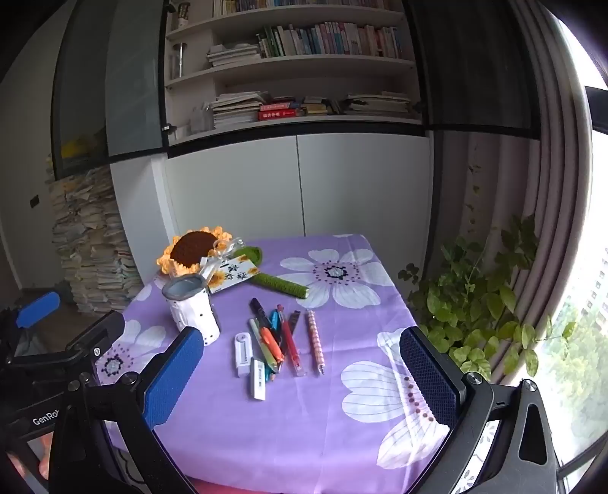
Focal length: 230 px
* **camera depth of the spot at (x=312, y=193):** 0.82m
* **measured depth of the pen holder at (x=193, y=310):** 0.30m
* **measured depth of the spot at (x=181, y=117):** 0.73m
* **the spot at (x=191, y=353) vs the spot at (x=152, y=262) nearer:** The spot at (x=191, y=353)
* **distance camera to the spot at (x=466, y=336):** 0.53m
